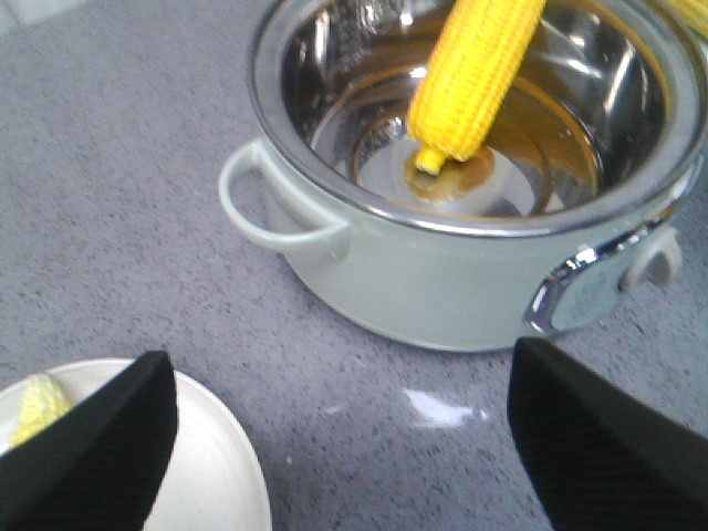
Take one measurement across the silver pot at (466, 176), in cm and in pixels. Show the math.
Actual size ≈ 21.8 cm
Edges: (220, 176), (697, 176)
Apparent size = 697 - 220 = 477 px
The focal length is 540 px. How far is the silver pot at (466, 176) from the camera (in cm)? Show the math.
Distance from the camera = focal length × actual size / apparent size = 540 × 21.8 / 477 = 24.7 cm
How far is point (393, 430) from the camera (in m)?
0.300
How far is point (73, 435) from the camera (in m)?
0.082
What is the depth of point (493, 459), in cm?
29.1
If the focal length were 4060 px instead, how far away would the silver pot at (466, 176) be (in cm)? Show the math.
Distance from the camera = focal length × actual size / apparent size = 4060 × 21.8 / 477 = 185.6 cm
